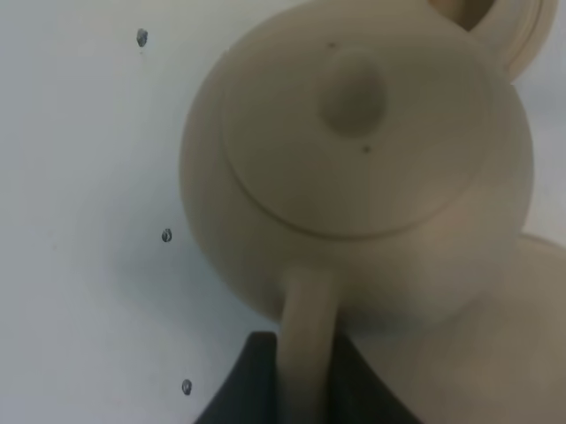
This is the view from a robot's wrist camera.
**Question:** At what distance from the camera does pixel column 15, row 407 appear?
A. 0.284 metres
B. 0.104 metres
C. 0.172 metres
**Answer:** A

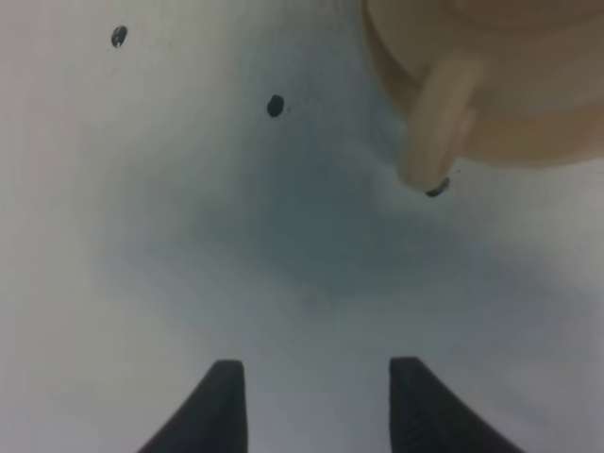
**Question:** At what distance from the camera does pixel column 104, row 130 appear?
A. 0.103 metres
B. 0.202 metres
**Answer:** B

